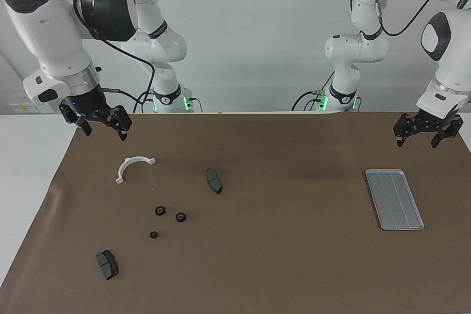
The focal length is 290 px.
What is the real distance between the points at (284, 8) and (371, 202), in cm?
111.4
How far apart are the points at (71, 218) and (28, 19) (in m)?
0.681
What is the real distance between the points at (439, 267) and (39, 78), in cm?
112.4
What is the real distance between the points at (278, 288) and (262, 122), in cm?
67.1
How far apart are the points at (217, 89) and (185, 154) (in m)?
0.945
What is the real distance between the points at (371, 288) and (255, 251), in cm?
35.3
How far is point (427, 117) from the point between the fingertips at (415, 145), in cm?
12.7
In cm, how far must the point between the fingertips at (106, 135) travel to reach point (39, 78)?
20.8
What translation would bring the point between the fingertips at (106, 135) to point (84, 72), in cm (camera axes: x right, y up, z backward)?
5.3, 9.9, 18.2
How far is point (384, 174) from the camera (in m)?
1.058
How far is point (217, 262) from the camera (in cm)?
86.3
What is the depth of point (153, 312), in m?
0.782
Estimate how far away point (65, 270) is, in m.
0.841
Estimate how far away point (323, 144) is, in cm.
115.2
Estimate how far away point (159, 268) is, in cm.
85.3
